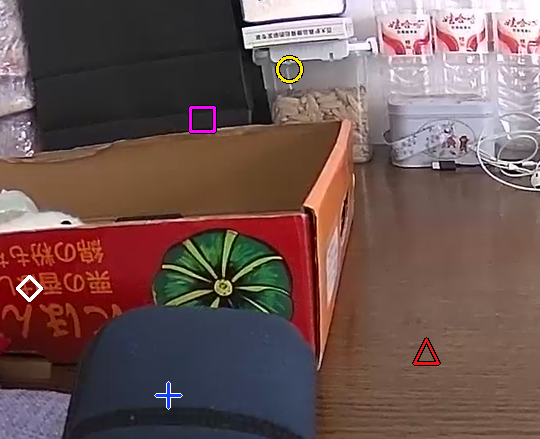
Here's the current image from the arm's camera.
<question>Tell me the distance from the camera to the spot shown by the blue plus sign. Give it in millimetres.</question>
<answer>The camera sees the spot shown by the blue plus sign at a depth of 126 millimetres.</answer>
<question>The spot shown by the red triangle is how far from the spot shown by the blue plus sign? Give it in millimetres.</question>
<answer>As the crow flies, the spot shown by the blue plus sign to the spot shown by the red triangle is 173 millimetres.</answer>
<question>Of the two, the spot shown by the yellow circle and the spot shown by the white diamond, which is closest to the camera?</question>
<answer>Between the spot shown by the yellow circle and the spot shown by the white diamond, the one closer to the camera is the spot shown by the white diamond.</answer>
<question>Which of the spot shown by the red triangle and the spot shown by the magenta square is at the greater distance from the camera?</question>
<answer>Depth comparison of the spot shown by the red triangle and the spot shown by the magenta square: the farther is the spot shown by the magenta square.</answer>
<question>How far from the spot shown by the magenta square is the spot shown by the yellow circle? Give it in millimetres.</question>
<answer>The Euclidean distance from the spot shown by the yellow circle to the spot shown by the magenta square measures 107 millimetres.</answer>
